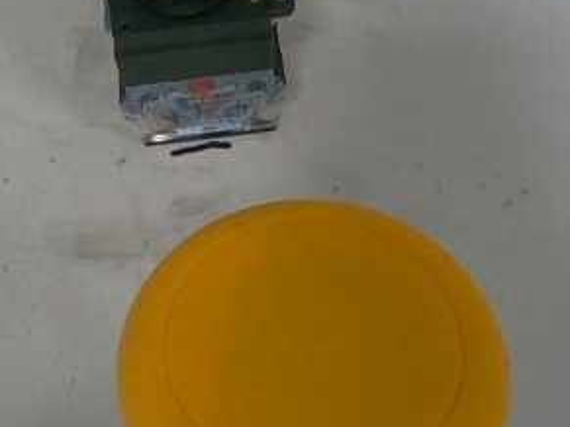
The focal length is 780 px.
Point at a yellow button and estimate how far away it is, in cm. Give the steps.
Location: (314, 363)
Endpoints: (118, 381), (508, 381)
Span in the image = 508 - 118 = 390 px
Physical span ≈ 3.7 cm
Depth = focal length · physical span / span in the image = 780 · 3.7 / 390 = 7.4 cm
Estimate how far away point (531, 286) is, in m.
0.165
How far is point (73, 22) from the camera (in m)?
0.202
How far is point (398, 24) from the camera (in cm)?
19.2
